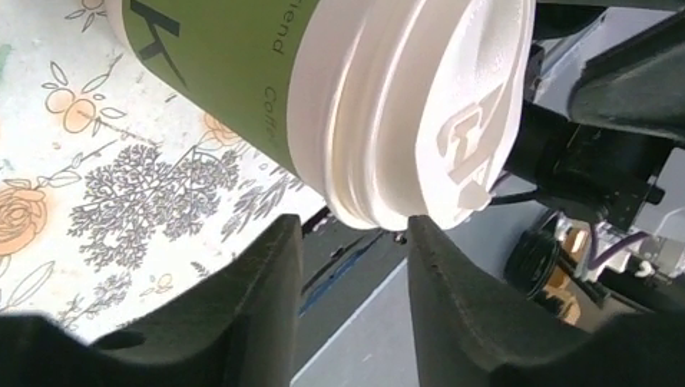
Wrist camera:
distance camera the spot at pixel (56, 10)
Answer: ~7.6 in.
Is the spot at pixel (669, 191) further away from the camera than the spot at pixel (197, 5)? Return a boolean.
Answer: True
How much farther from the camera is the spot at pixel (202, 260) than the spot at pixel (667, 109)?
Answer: ~6.2 in.
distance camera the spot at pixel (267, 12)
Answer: ~5.9 in.
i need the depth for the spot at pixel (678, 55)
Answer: ~5.5 in.
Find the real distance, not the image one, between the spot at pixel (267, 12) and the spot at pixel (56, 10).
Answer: ~3.3 in.
